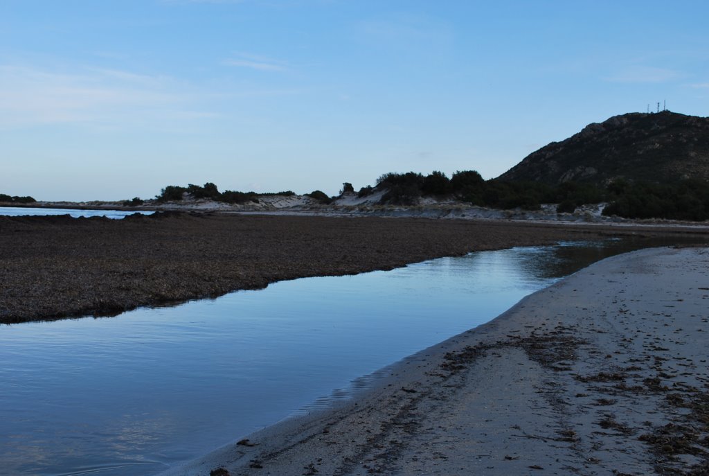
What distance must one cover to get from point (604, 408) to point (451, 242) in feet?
104

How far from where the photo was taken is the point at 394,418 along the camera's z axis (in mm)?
6590

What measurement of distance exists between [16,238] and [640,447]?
2860 cm

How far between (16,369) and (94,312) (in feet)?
16.1

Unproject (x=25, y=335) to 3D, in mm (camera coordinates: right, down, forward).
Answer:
(-5726, 1698, 11188)

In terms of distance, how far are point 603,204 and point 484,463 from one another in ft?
257

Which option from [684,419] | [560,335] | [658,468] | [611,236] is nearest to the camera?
[658,468]

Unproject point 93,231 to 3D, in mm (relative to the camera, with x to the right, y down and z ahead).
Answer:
(-13892, -332, 34281)

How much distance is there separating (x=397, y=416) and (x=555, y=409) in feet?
5.38

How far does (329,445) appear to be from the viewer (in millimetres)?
5801

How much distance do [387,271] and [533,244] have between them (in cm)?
1907

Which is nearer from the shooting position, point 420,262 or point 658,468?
point 658,468

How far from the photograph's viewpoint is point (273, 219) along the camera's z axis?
6888 centimetres

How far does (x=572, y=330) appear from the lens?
11844 mm

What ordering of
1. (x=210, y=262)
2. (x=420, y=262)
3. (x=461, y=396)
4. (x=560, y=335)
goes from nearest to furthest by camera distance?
(x=461, y=396)
(x=560, y=335)
(x=210, y=262)
(x=420, y=262)

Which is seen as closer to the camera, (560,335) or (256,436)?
(256,436)

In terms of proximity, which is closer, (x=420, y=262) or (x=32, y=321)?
(x=32, y=321)

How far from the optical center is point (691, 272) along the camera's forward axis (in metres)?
21.3

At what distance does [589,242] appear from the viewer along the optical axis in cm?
4316

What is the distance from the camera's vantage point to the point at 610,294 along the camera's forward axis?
54.9ft

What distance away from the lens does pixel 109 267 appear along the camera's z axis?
18.6m

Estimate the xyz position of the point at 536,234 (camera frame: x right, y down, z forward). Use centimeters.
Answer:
(1397, -27, 4944)

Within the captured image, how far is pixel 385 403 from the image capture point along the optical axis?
23.7 feet
